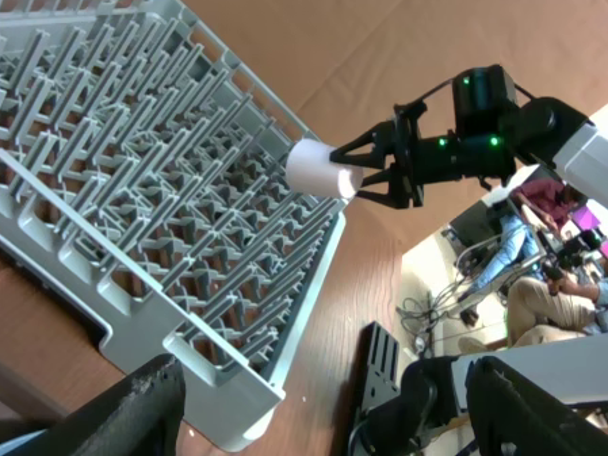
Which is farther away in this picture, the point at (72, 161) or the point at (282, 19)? the point at (282, 19)
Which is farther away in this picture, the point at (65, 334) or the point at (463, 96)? the point at (463, 96)
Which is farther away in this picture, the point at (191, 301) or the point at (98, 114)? the point at (98, 114)
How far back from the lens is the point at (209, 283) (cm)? roughly 51.8 cm
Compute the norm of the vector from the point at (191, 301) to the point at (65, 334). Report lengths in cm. roughly 12.2 cm
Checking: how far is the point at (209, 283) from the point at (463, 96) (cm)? roughly 36.9 cm
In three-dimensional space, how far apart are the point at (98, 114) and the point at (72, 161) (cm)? roughly 11.9 cm
